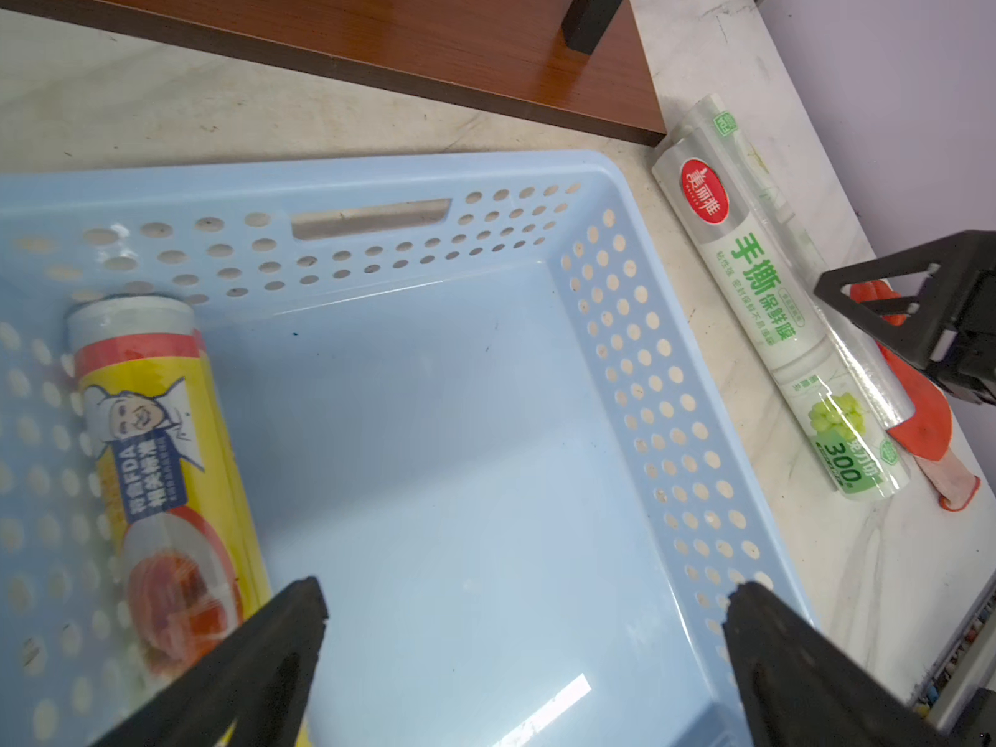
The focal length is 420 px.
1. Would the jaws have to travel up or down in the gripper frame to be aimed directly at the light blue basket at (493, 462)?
Down.
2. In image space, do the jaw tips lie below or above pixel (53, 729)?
Above.
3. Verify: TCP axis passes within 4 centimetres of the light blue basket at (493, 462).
No
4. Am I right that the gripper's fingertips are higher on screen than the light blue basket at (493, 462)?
No.
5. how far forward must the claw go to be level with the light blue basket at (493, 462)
Approximately 0.126 metres.
